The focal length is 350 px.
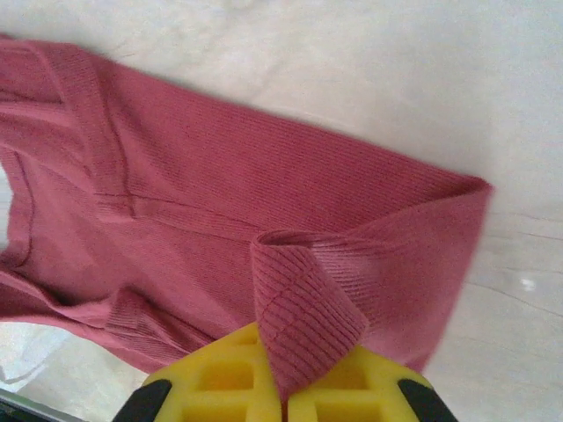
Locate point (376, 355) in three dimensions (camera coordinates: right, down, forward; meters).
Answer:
(0.021, 0.030, 0.071)

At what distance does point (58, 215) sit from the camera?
0.830 ft

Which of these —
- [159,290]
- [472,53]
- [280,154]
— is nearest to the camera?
[472,53]

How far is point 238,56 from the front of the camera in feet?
0.52

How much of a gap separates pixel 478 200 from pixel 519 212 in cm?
1.9

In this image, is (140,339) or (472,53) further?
(140,339)

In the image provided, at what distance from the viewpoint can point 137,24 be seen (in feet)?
0.56

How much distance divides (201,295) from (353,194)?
124 mm

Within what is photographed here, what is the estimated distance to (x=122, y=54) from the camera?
18.0cm

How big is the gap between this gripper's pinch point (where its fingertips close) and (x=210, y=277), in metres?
0.13

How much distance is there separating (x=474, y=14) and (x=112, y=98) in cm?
17.3

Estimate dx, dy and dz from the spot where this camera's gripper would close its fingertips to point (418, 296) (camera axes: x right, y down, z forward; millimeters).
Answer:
(58, 1, 53)

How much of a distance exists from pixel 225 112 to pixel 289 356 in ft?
0.42

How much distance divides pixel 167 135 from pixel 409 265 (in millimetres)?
137

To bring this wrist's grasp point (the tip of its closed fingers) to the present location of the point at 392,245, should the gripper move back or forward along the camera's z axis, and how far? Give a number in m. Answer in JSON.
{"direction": "forward", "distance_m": 0.039}

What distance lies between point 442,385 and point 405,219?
0.11 m

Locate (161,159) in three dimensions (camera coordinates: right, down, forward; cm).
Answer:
(-6.4, -2.9, 19.1)

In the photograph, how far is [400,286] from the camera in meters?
0.14

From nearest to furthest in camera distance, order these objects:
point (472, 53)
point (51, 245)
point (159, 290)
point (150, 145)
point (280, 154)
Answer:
point (472, 53), point (280, 154), point (150, 145), point (159, 290), point (51, 245)

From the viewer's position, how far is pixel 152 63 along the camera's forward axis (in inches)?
6.91

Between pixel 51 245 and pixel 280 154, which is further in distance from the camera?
pixel 51 245

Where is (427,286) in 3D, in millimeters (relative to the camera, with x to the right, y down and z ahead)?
(64, 31, 146)

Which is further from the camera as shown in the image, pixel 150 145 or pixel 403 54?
pixel 150 145

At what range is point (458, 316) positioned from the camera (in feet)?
0.55

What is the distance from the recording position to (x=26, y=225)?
0.27 m

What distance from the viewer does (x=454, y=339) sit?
0.17 meters

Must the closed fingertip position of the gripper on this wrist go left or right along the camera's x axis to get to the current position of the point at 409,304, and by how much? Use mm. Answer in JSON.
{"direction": "right", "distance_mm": 54}
